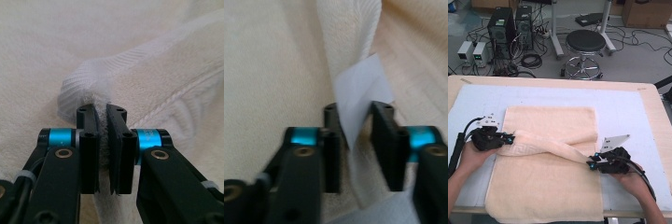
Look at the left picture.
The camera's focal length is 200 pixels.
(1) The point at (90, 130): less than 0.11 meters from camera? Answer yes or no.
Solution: yes
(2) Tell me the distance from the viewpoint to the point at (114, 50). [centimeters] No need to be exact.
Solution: ~19 centimeters
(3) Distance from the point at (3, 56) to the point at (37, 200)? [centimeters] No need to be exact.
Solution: ~15 centimeters
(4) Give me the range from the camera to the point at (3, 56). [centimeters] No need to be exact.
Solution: ~16 centimeters
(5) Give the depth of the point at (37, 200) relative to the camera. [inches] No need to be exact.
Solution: ~2 inches
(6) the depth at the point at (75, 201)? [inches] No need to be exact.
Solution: ~2 inches
